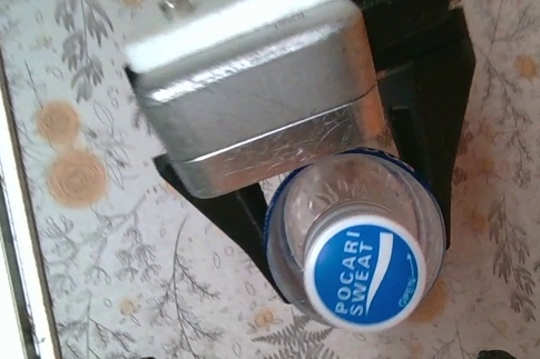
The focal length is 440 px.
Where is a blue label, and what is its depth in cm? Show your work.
Pixel: (364, 266)
Edge pixels: (320, 297), (412, 251)
Apparent size = sqrt((412 - 320)^2 + (297 - 251)^2) = 103 px
Physical size ≈ 2.4 cm
Distance = focal length * physical size / apparent size = 440 * 2.4 / 103 = 10.3 cm
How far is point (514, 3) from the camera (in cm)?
36.1
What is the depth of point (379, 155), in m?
0.140
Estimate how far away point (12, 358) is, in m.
0.285
